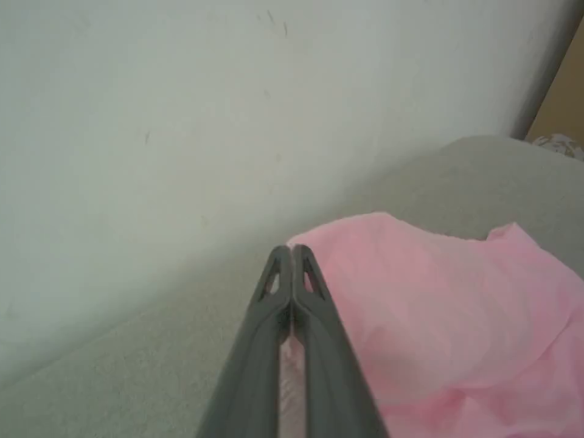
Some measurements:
[request] Report the depth difference of the spot at (277, 134) with respect to the wall near (95, 121).
[reply] 113 mm.
[request] Estimate how far from the lens the spot at (163, 259) is.
[reply] 391 mm.
[request] What is the depth value of the spot at (437, 129)?
[reply] 584 mm.
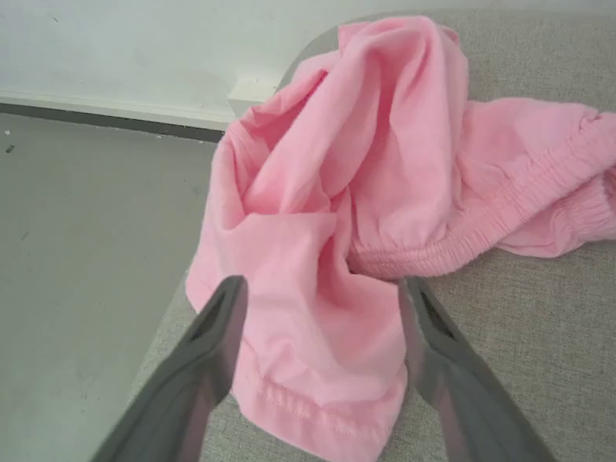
[request] Report the depth difference of the spot at (411, 418) with respect to the spot at (426, 306).
[reply] 78 mm.
[request] Estimate how far from the lens the garment near (347, 193) is.
[reply] 182 mm.
[request] What is the depth value of the spot at (467, 35)?
[reply] 294 mm.
